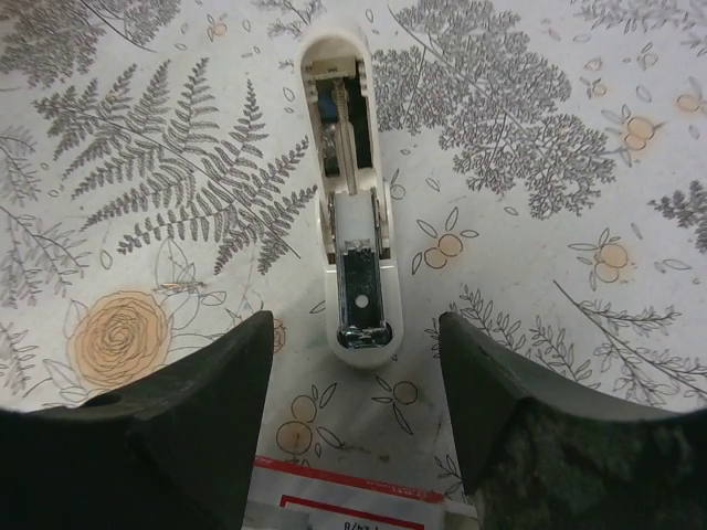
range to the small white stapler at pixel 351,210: 154 mm
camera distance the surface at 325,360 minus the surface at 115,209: -30 mm
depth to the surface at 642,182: 170 mm
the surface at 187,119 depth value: 201 mm
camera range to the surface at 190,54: 214 mm
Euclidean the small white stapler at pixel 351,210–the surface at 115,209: 110 mm
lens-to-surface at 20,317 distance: 175 mm
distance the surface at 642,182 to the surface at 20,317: 257 mm
